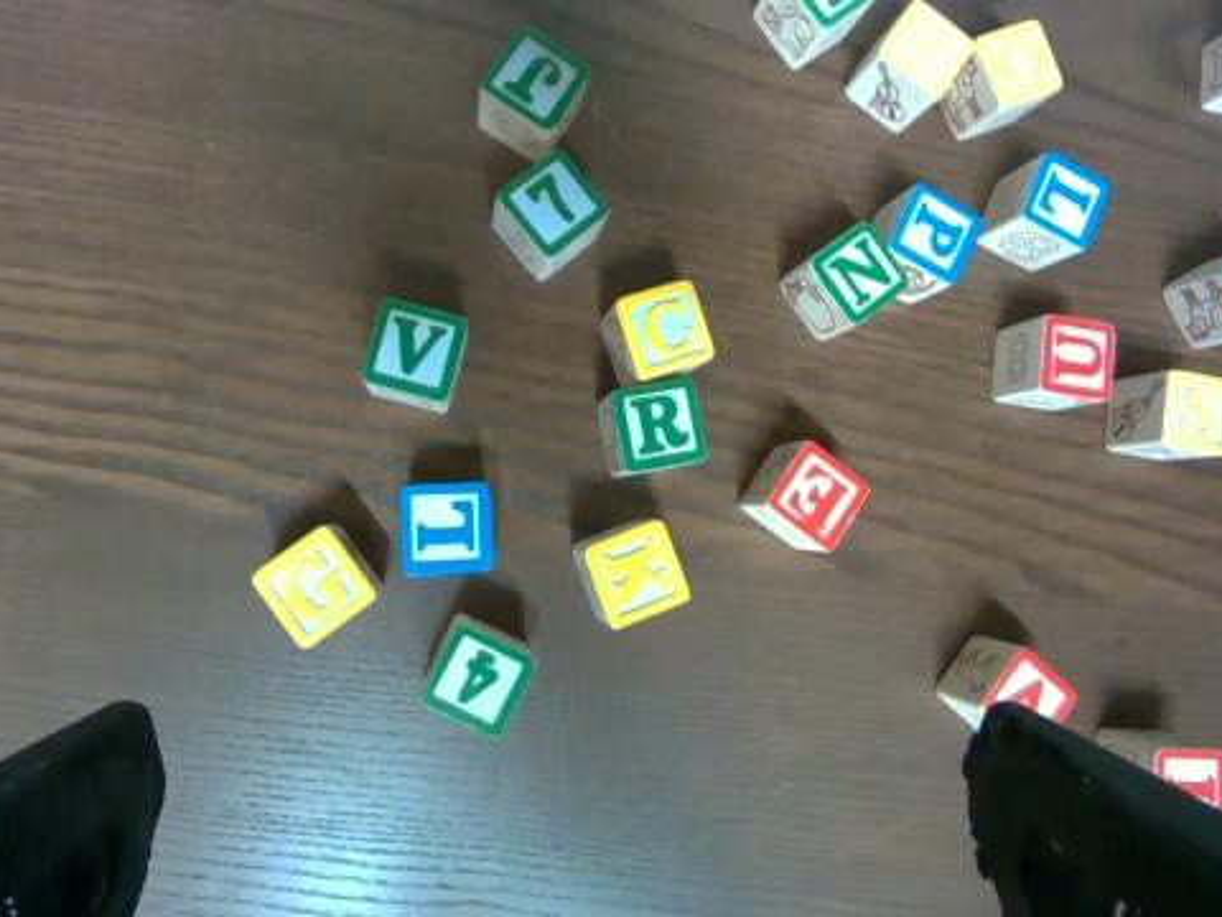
### Determine the physical width of the cube at (x=314, y=582). (Unit: centimeters)
Somewhere near 3.3 cm.

